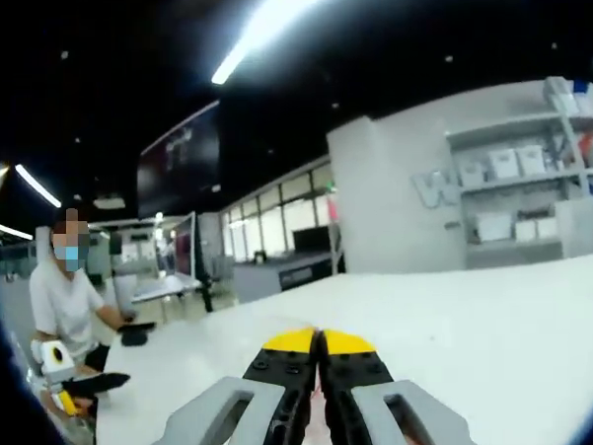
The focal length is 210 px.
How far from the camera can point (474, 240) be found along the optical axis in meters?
1.61

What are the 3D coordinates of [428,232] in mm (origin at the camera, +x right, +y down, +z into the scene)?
(1609, 105, 2189)

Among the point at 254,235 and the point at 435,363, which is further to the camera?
the point at 254,235

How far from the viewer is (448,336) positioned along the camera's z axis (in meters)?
0.29

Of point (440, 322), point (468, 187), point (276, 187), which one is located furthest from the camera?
point (276, 187)

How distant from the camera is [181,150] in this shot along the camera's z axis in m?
0.70

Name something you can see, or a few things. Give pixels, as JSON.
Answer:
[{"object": "white shirt", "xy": [68, 303]}]

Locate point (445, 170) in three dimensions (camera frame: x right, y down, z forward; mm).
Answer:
(1794, -672, 2022)

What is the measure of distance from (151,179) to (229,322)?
2.328 feet

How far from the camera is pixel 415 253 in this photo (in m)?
2.29

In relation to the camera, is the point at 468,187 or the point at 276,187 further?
the point at 276,187

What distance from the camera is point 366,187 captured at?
2741 mm

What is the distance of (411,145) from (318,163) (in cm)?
201.5

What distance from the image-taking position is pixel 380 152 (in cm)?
259.8

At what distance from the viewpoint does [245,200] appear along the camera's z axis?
19.186ft

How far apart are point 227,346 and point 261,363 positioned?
0.47m

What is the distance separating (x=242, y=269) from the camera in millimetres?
2682

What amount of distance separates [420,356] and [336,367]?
0.34 metres
